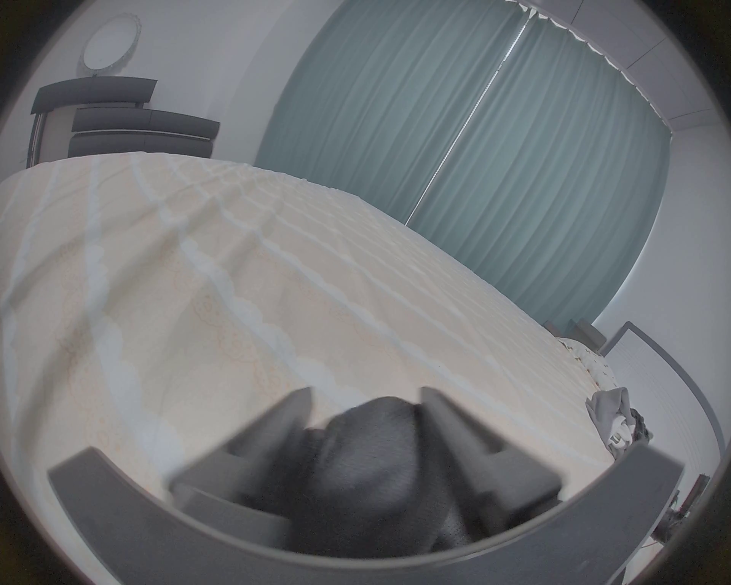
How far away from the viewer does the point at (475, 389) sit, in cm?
15.4 cm, roughly.

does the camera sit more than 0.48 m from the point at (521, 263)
yep

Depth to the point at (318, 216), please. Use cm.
The depth is 34.6 cm.

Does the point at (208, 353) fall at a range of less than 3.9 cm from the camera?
nope

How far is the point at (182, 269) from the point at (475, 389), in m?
Roughly 0.248 m.

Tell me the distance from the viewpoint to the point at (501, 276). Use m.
The point at (501, 276) sits about 1.217 m away.

